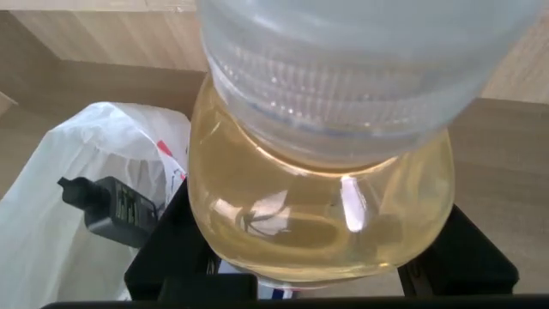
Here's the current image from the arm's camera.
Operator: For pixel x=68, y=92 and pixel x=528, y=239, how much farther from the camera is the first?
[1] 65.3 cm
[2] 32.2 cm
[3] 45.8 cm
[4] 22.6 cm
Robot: 2
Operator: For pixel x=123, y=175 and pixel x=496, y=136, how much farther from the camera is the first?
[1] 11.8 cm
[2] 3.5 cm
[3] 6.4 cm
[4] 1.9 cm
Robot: 3
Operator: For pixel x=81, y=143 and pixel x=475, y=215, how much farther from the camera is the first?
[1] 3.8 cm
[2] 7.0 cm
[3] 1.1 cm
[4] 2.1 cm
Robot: 2
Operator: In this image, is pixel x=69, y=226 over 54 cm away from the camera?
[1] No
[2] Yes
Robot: 1
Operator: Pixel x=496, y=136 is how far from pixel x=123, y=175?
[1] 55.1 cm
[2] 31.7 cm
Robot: 1
